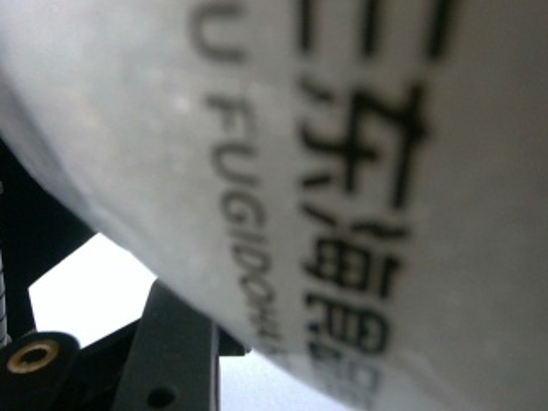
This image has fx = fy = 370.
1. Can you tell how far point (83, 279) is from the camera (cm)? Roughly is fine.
32 centimetres
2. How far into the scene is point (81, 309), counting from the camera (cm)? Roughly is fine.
30 centimetres
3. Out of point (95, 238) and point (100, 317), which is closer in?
point (100, 317)
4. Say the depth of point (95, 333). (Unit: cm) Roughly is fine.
28 centimetres
